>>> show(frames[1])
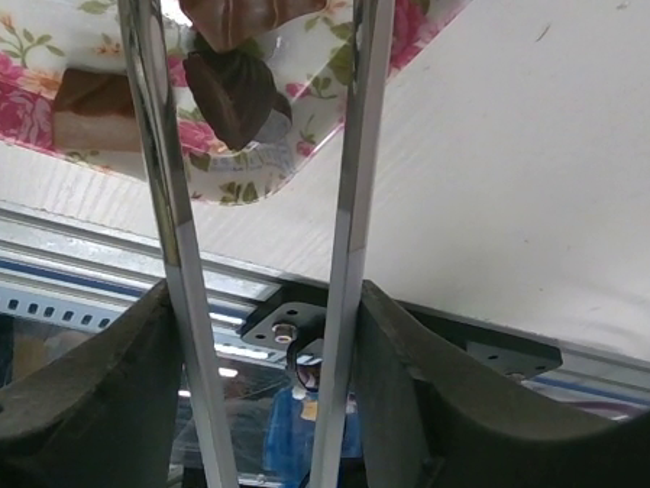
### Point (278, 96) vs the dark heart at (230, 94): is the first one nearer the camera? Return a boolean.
false

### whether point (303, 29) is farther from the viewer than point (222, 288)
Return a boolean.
false

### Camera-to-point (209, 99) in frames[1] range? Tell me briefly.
17.5 centimetres.

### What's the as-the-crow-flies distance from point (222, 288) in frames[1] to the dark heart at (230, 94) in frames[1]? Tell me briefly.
Roughly 18.6 centimetres in a straight line.

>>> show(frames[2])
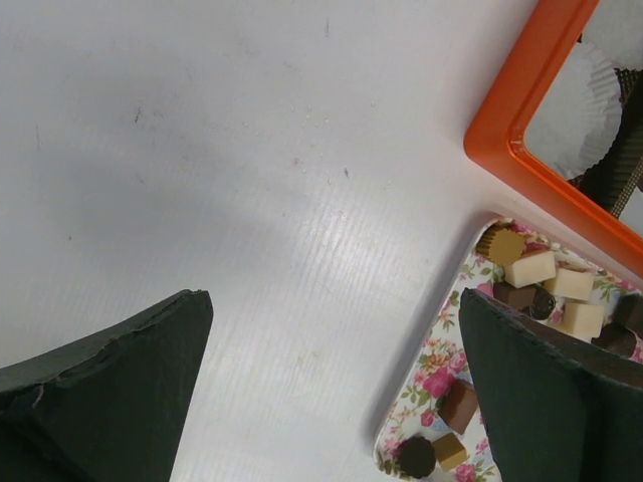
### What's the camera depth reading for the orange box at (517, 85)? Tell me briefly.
The depth is 27.9 centimetres.

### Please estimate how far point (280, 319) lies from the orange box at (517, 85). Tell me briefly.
roughly 22.1 centimetres

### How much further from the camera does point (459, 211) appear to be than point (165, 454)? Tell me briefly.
It's 20.4 centimetres deeper.

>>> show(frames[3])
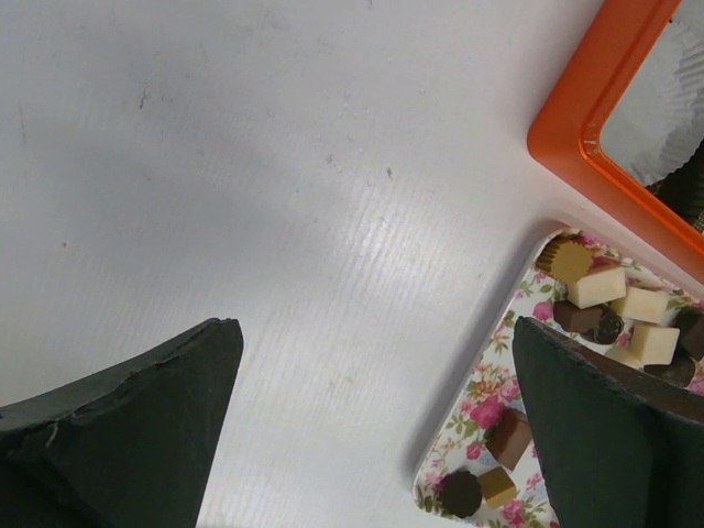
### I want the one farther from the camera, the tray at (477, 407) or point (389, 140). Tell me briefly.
The tray at (477, 407) is farther.

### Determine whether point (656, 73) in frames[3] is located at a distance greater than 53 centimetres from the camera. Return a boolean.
false

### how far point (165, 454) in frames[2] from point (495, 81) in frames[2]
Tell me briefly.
About 30.1 centimetres apart.

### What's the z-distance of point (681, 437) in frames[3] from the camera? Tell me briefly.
Roughly 6.3 centimetres from the viewpoint.

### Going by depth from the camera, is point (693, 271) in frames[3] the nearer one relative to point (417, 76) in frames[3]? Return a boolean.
false

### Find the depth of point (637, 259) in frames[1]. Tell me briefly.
Maybe 30.5 centimetres.

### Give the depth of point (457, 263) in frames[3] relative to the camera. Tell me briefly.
About 29.7 centimetres.

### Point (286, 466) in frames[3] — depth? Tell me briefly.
Somewhere near 30.5 centimetres.

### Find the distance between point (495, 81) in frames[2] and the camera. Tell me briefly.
That's 30.3 centimetres.

